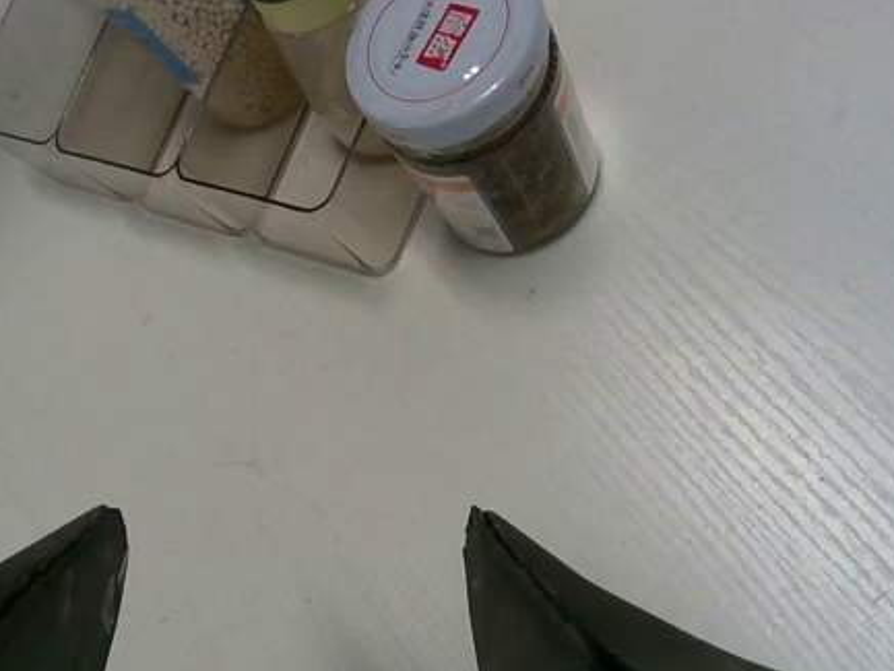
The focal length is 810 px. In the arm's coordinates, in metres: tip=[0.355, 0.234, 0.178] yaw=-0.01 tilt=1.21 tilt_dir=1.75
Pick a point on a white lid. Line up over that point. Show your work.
White lid: pixel (451, 54)
Where the gripper would land: (511, 597)
Error right in the image ≈ 0.016 m, after correcting for the viewing angle (in raw pixels, the point is left of the landing spot)
Error up in the image ≈ 0.145 m
Image right, in the arm's axes = (cos(yaw), sin(yaw)) = (cos(-0.01), sin(-0.01)) = (1.000, -0.010)
Image up, in the arm's axes = (-sin(yaw), cos(yaw)) = (0.010, 1.000)
Move = error right × image right + error up × image up = 0.016 × (1.000, -0.010) + 0.145 × (0.010, 1.000) = (0.017, 0.145) m
New position = tip + move = (0.355, 0.234) + (0.017, 0.145) = (0.372, 0.379) m
Length of the move = √(0.017² + 0.145²) = 0.146 m
Lined up already (within 0.02 m)? 0.146 ≥ 0.02, so no
